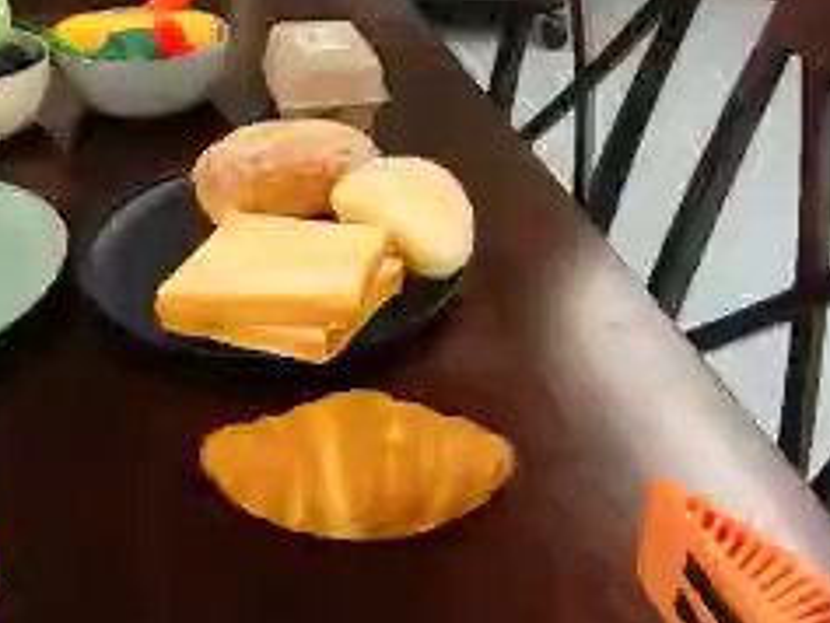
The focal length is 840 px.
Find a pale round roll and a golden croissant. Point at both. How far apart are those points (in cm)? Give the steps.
Pale round roll: pixel (400, 190), depth ≈ 53.7 cm
Golden croissant: pixel (358, 467), depth ≈ 36.0 cm
Gap in the image plane ≈ 15.2 cm
Depth gap = 53.7 - 36.0 = 17.7 cm
Total distance = sqrt(gap in the image plane^2 + depth gap^2) = sqrt(15.2^2 + 17.7^2) = 23.3 cm
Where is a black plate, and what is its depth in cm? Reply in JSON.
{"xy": [148, 225], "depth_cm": 59.0}
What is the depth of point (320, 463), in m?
0.36
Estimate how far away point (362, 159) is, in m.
0.59
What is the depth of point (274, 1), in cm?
109.3
